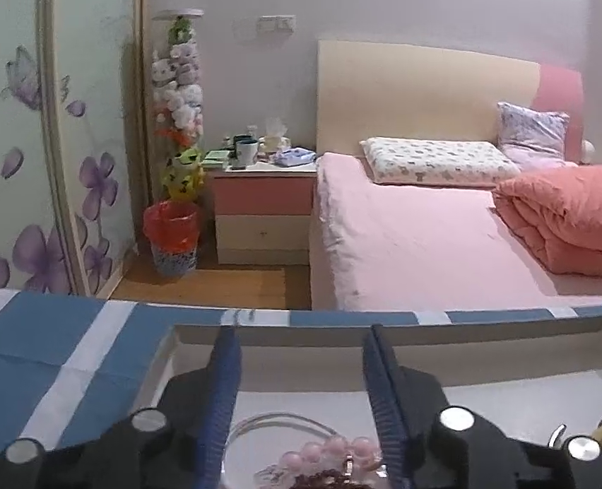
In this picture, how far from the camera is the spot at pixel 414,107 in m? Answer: It's roughly 1.98 metres from the lens.
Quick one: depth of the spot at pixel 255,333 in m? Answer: Estimated at 0.27 metres.
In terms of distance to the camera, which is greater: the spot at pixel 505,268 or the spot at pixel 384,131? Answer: The spot at pixel 384,131 is farther.
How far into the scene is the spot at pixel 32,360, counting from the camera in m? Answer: Close to 0.27 metres.
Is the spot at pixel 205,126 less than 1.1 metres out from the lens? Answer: no
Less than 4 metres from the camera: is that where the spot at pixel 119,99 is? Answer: yes
